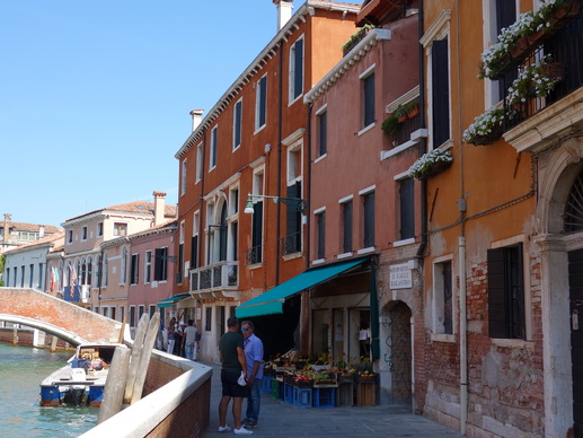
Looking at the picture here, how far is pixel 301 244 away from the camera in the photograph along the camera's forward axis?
17162 mm

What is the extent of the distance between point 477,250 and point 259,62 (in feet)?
41.9

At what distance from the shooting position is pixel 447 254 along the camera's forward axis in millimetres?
10538

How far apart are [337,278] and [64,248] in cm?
3772

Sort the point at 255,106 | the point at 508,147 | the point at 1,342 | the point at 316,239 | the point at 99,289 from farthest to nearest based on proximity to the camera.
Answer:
the point at 1,342
the point at 99,289
the point at 255,106
the point at 316,239
the point at 508,147

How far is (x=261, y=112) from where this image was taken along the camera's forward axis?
21010 millimetres

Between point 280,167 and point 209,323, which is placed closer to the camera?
point 280,167

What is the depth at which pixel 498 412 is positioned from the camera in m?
8.69

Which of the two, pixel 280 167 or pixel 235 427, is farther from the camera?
pixel 280 167

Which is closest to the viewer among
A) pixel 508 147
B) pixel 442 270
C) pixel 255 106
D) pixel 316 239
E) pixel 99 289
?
pixel 508 147

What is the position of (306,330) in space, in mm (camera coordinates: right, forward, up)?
(320, 16814, -2456)

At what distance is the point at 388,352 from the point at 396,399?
31.2 inches

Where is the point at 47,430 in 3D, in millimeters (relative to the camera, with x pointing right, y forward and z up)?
(-4829, 14872, -4193)

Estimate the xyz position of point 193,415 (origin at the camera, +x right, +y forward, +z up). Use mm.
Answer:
(-1055, 8120, -2114)

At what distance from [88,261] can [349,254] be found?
34.1 meters

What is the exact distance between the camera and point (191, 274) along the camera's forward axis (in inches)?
1051

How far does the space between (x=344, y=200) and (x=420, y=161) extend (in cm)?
384

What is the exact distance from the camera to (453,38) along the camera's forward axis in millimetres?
10584

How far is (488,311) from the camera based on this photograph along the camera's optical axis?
8.92 meters

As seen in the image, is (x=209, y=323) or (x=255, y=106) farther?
(x=209, y=323)

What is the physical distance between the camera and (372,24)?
15.5 metres

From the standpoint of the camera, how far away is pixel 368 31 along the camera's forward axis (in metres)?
15.1

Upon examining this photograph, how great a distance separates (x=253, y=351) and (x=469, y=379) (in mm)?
2752
